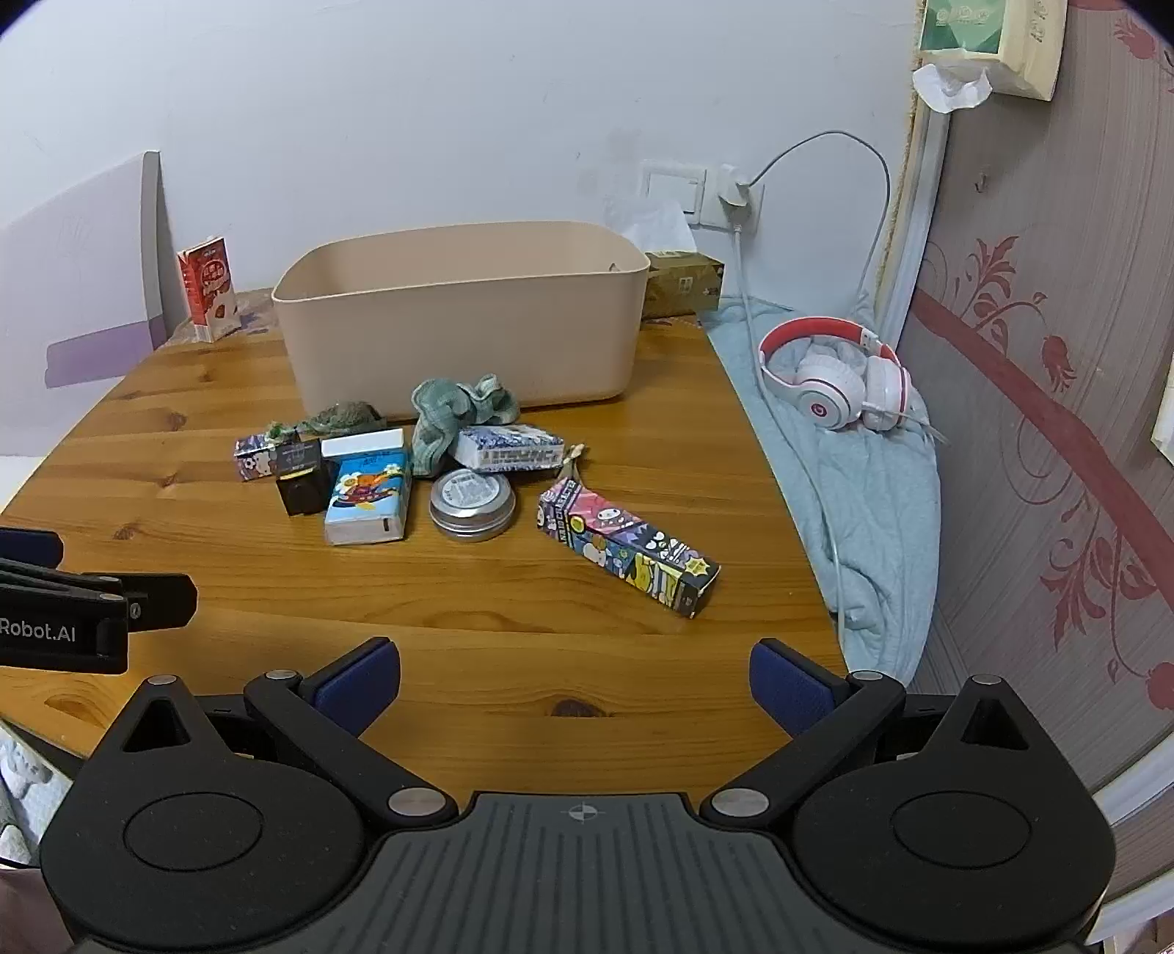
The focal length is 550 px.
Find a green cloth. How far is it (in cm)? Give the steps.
Pixel: (446, 405)
Edge pixels: (412, 440), (498, 380)
Size in pixels = √((498 − 412)² + (440 − 380)²) = 105 px
Physical size ≈ 6.7 cm
Depth = focal length × physical size ÷ size in pixels = 550 × 6.7 ÷ 105 = 35.1 cm
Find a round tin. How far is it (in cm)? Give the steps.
Pixel: (470, 505)
Edge pixels: (430, 499), (513, 512)
Size in pixels = √((513 − 430)² + (512 − 499)²) = 84 px
Physical size ≈ 5.0 cm
Depth = focal length × physical size ÷ size in pixels = 550 × 5.0 ÷ 84 = 32.7 cm
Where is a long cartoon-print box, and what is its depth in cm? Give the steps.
Pixel: (601, 531)
Edge pixels: (608, 571), (639, 519)
Size in pixels = √((639 − 608)² + (571 − 519)²) = 61 px
Physical size ≈ 3.4 cm
Depth = focal length × physical size ÷ size in pixels = 550 × 3.4 ÷ 61 = 30.7 cm
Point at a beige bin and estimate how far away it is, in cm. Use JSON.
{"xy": [540, 306], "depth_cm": 36.1}
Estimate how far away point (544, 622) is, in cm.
28.1
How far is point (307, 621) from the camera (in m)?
0.270
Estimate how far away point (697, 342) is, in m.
0.561
